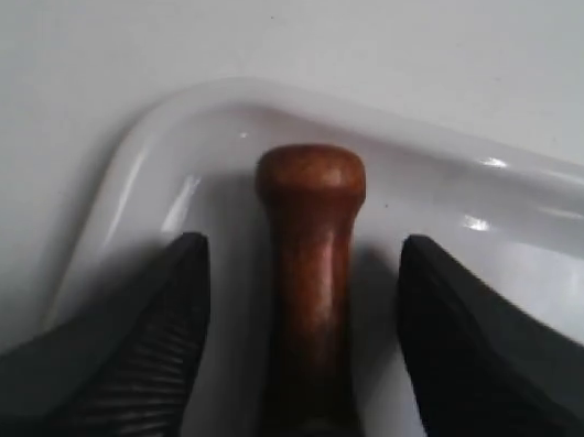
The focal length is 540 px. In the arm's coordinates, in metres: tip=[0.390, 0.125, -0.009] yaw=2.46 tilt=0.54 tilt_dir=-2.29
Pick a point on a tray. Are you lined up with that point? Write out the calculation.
Tray: at (551, 230)
Going straight down, the gripper lands at: (303, 303)
Gap right in the picture ≈ 0.062 m
Gap up in the picture ≈ 0.017 m
Picture right, in the arm's axes = (cos(yaw), sin(yaw)) = (cos(2.46), sin(2.46)) = (-0.777, 0.630)
Picture up, in the arm's axes = (-sin(yaw), cos(yaw)) = (-0.630, -0.777)
Move = gap right × picture right + gap up × picture up = 0.062 × (-0.777, 0.630) + 0.017 × (-0.630, -0.777) = (-0.059, 0.026) m
New position = tip + move = (0.390, 0.125) + (-0.059, 0.026) = (0.331, 0.151) m
Length of the move = √((-0.059)² + 0.026²) = 0.064 m
Lined up (within 0.02 m)? 0.064 ≥ 0.02, so no
